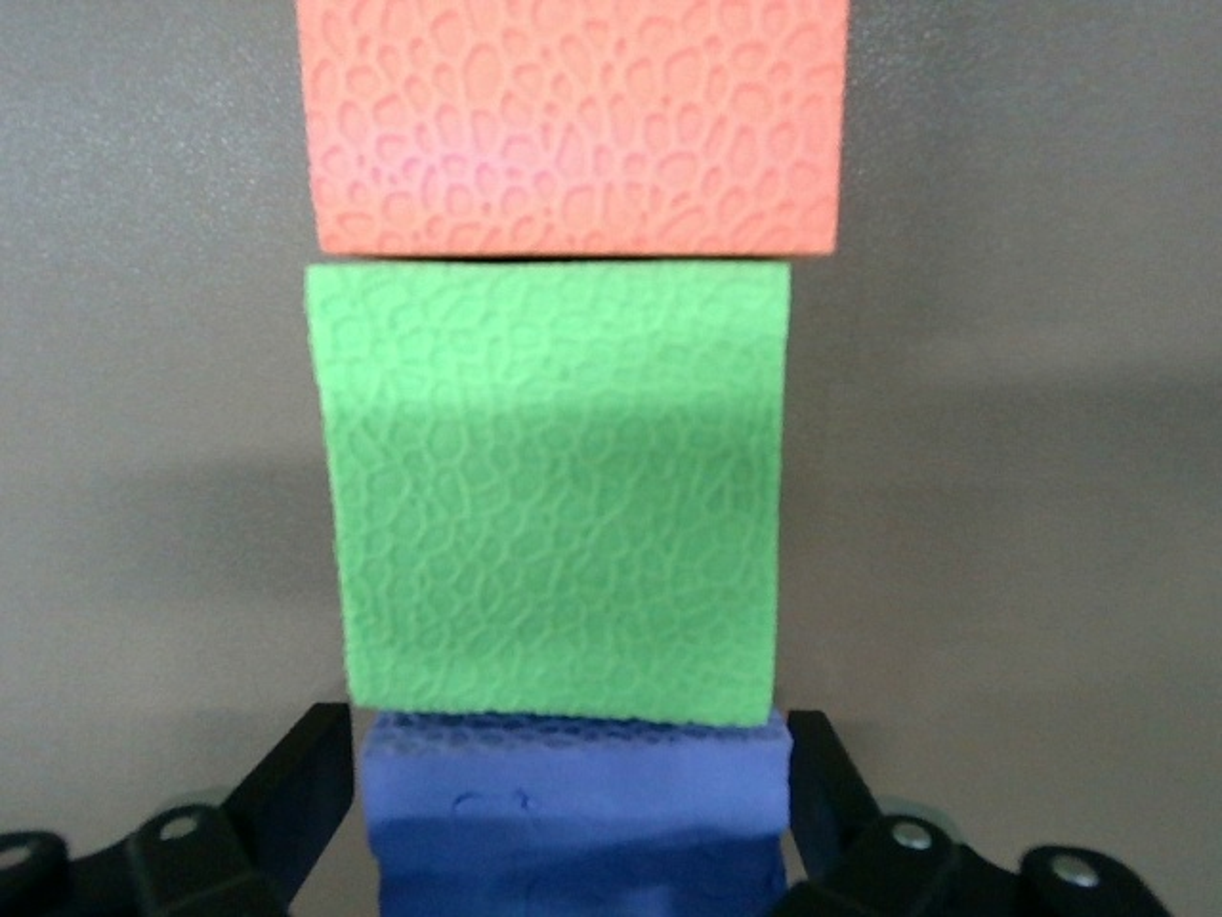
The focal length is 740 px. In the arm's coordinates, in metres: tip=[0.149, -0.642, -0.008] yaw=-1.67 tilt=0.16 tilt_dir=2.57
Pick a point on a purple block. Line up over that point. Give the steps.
Purple block: pixel (571, 812)
Going straight down, the gripper lands at: (571, 741)
Offset right in the picture ≈ 0.008 m
Offset up in the picture ≈ 0.025 m (measured in the arm's xy plane; from this camera angle, the point appears below the landing spot)
Picture right, in the arm's axes = (cos(yaw), sin(yaw)) = (cos(-1.67), sin(-1.67)) = (-0.099, -0.995)
Picture up, in the arm's axes = (-sin(yaw), cos(yaw)) = (0.995, -0.099)
Move = offset right * picture right + offset up * picture up = 0.008 * (-0.099, -0.995) + 0.025 * (0.995, -0.099) = (0.024, -0.010) m
New position = tip + move = (0.149, -0.642) + (0.024, -0.010) = (0.173, -0.652) m
Length of the move = sqrt(0.024^2 + (-0.010)^2) = 0.026 m
Lined up already (within 0.02 m)? 0.026 >= 0.02, so no
